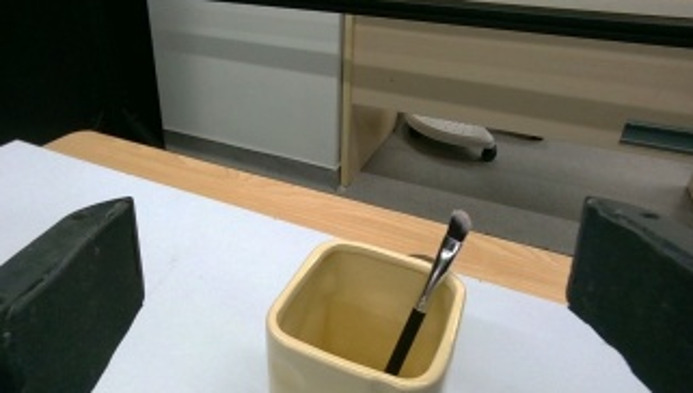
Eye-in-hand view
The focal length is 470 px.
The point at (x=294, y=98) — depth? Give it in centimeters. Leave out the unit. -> 162.0
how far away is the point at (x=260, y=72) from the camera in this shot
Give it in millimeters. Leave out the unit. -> 1629
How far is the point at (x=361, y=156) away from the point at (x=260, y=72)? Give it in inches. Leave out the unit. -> 19.3
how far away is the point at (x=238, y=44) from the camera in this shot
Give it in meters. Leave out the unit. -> 1.617
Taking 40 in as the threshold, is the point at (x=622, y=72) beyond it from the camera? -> yes
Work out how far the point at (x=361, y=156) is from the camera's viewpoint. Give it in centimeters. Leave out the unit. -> 180.1
